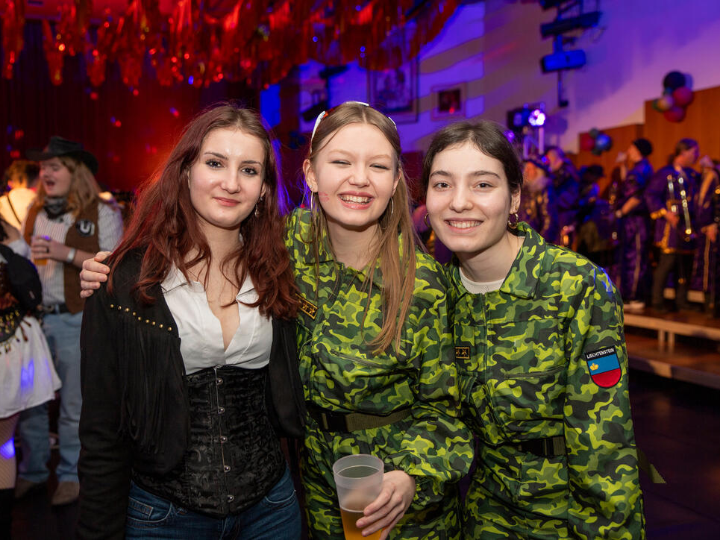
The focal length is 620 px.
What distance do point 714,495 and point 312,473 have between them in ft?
9.24

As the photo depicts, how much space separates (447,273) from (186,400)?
32.5 inches

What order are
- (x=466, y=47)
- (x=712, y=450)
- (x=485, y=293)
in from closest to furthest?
(x=485, y=293) → (x=712, y=450) → (x=466, y=47)

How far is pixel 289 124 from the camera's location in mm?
14573

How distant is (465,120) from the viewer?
1724 mm

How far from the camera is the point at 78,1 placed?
18.5ft

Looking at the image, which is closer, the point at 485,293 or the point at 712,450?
the point at 485,293

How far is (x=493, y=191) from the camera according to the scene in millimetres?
1641

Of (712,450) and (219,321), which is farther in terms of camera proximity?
(712,450)

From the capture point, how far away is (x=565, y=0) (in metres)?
9.01

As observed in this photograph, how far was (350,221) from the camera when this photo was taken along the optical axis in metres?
1.66

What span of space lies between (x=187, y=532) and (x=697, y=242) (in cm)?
651

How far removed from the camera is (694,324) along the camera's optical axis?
599cm

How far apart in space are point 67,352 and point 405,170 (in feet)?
7.73

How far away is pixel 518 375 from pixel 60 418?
2728 mm

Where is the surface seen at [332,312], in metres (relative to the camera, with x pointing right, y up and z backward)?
(-0.08, -0.12, -1.69)

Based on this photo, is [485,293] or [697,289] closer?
[485,293]

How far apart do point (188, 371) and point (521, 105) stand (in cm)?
1028

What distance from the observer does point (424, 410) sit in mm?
1625

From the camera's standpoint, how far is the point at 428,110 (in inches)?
471

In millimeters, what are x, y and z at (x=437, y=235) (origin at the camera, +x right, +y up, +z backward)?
(211, 94, -1693)

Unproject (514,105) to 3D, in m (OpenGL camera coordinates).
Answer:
(2.72, 2.89, -10.95)

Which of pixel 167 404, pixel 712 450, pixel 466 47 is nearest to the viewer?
pixel 167 404
